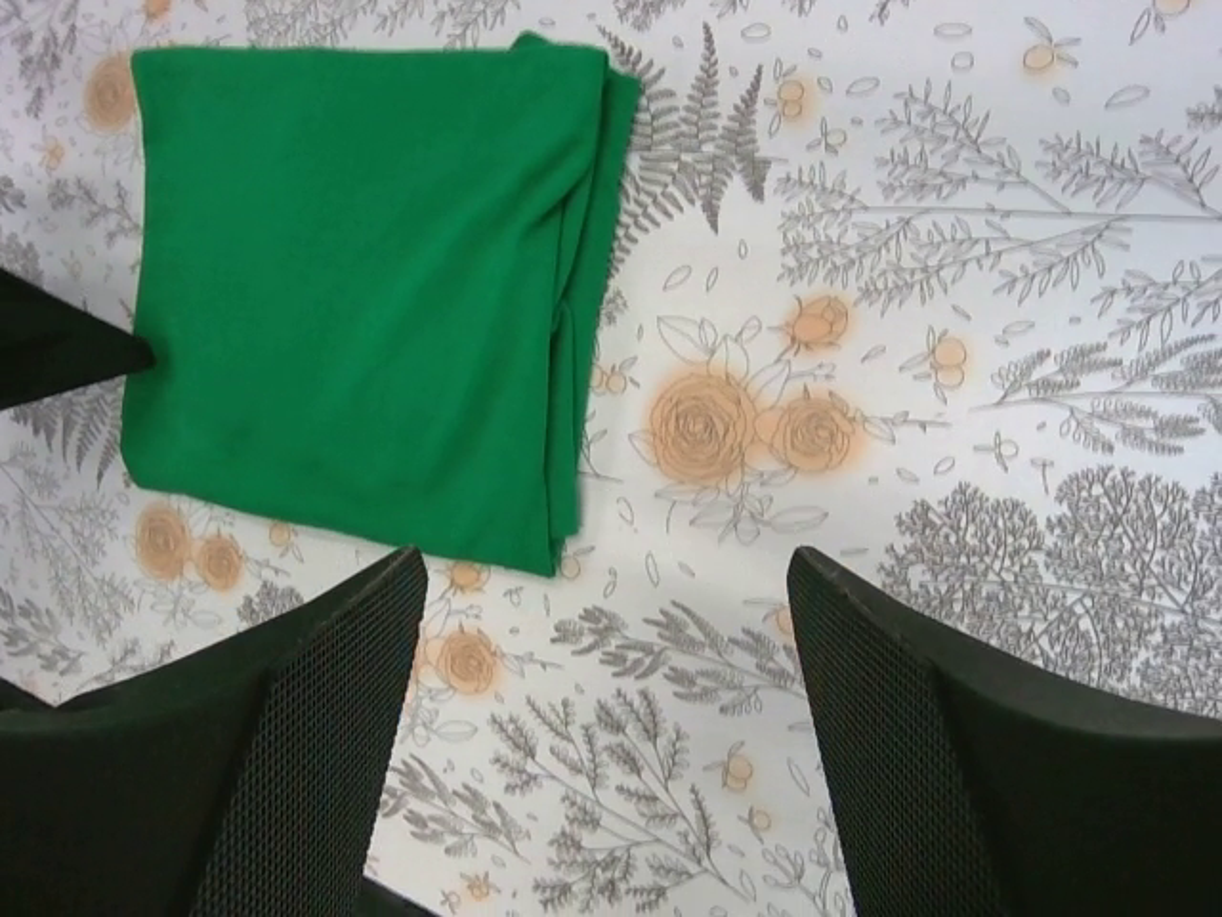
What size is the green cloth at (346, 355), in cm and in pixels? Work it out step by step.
True size ≈ 20.0 cm
Edge pixels: (323, 526), (388, 53)
Apparent size = sqrt((388 - 323)^2 + (526 - 53)^2) = 477 px
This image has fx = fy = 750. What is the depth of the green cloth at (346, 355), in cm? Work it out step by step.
Depth = focal length * true size / apparent size = 750 * 20.0 / 477 = 31.4 cm
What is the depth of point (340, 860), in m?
0.106
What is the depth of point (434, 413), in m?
0.308
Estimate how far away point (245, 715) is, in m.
0.078
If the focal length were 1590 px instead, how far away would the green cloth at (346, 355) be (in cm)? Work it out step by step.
Depth = focal length * true size / apparent size = 1590 * 20.0 / 477 = 66.7 cm
